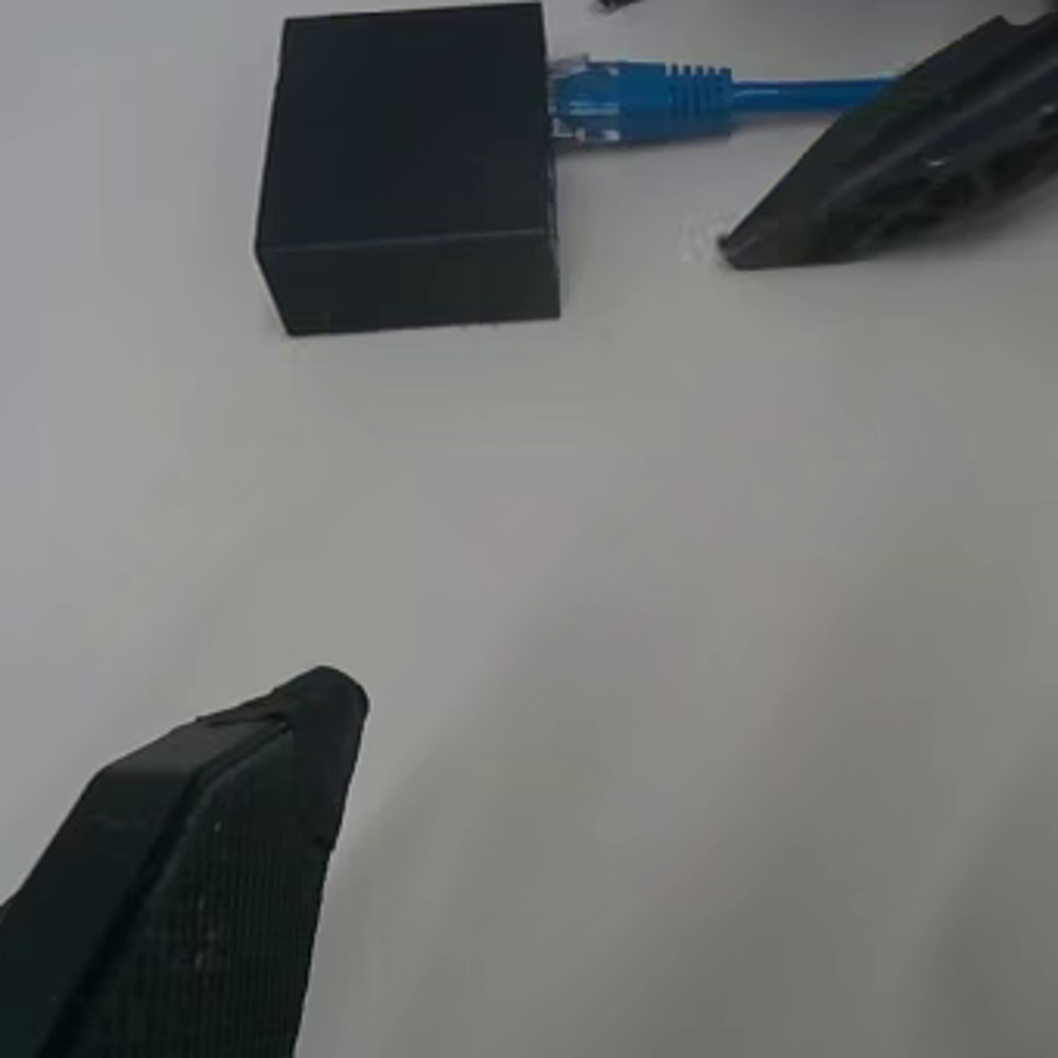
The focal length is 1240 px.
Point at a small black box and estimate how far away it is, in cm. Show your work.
Position in the image: (406, 213)
Edges: (267, 179), (553, 160)
Size in pixels = sqrt((553 - 267)**2 + (179 - 160)**2) = 287 px
Physical size ~ 4.3 cm
Distance = focal length * physical size / size in pixels = 1240 * 4.3 / 287 = 18.6 cm
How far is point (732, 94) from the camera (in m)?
0.206
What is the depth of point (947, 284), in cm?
19.2
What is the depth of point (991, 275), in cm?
19.3
